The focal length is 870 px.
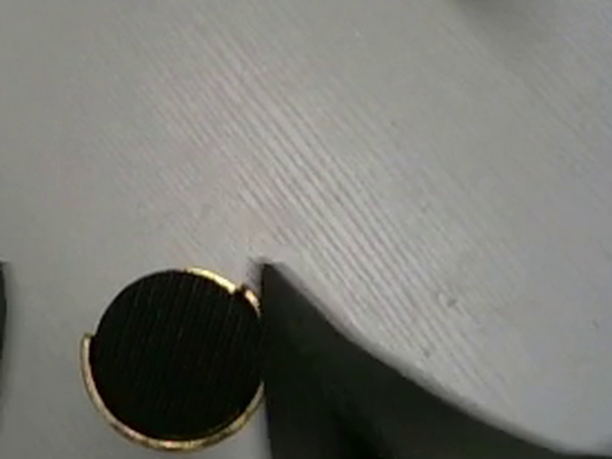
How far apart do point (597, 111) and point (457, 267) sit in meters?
0.09

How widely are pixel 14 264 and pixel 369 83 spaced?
0.17 meters

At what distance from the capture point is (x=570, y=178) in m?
0.39

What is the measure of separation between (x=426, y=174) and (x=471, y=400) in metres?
0.10

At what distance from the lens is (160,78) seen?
38.2cm

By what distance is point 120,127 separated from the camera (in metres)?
0.38

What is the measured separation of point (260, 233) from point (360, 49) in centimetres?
9.4

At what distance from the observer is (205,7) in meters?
0.39

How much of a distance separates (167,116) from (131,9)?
0.05m

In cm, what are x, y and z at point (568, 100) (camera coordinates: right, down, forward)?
(11.2, -5.6, 39.3)

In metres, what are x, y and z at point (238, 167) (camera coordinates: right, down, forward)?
(-0.030, -0.027, 0.378)

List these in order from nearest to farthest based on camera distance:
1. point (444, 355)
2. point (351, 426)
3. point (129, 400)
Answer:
point (351, 426) → point (129, 400) → point (444, 355)

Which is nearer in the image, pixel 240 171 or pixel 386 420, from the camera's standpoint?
pixel 386 420

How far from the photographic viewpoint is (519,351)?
1.227ft

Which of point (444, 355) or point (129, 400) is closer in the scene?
point (129, 400)

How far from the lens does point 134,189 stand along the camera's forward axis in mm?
373

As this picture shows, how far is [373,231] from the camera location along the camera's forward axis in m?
0.38

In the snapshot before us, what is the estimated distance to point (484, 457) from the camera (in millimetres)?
76

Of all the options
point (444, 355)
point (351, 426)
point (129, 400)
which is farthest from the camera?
point (444, 355)

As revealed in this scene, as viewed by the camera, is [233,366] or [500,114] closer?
[233,366]

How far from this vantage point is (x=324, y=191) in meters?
0.38

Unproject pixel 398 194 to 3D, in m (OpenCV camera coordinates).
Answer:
(0.038, -0.015, 0.381)
